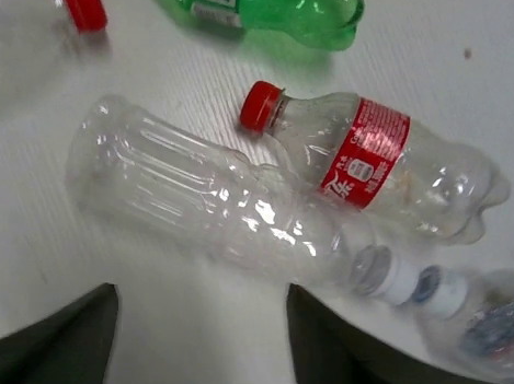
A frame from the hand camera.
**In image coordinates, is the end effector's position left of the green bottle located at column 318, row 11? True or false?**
true

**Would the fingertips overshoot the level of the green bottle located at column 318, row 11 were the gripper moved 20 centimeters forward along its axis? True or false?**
true

